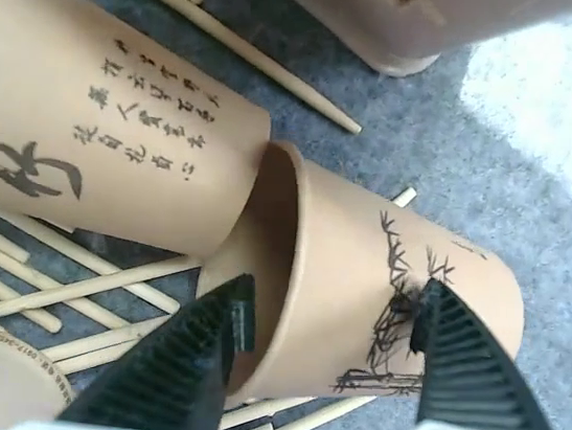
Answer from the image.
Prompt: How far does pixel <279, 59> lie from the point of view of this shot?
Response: 6.9 inches

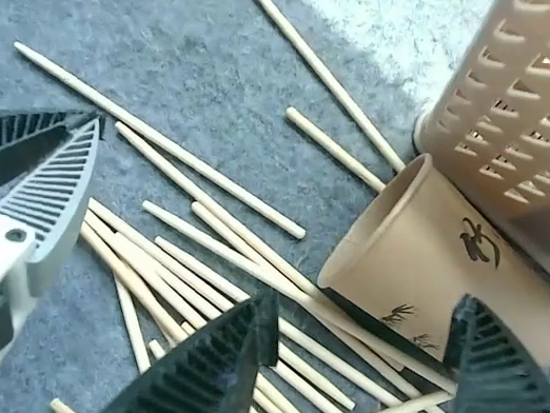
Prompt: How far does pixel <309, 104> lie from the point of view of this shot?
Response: 10.3 inches

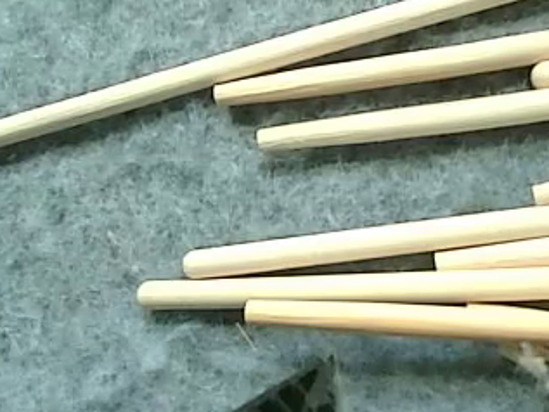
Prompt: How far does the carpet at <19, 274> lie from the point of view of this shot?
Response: 6.6 inches

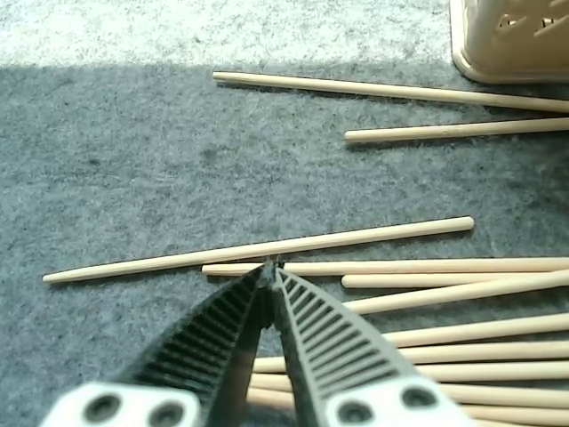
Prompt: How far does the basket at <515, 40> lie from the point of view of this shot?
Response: 6.9 inches

